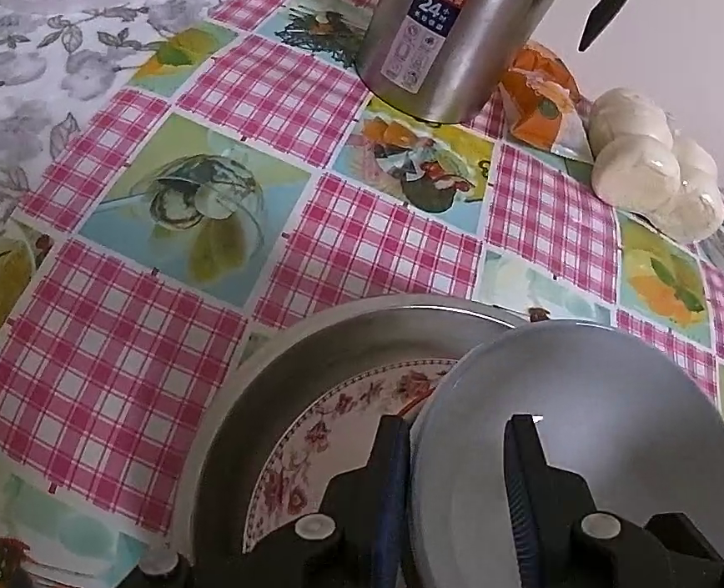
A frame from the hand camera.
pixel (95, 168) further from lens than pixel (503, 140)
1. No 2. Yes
1
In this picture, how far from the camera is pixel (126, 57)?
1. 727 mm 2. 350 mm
2
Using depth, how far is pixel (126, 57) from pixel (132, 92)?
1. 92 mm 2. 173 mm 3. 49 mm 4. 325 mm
3
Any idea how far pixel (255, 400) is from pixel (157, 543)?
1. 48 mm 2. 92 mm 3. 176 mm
2
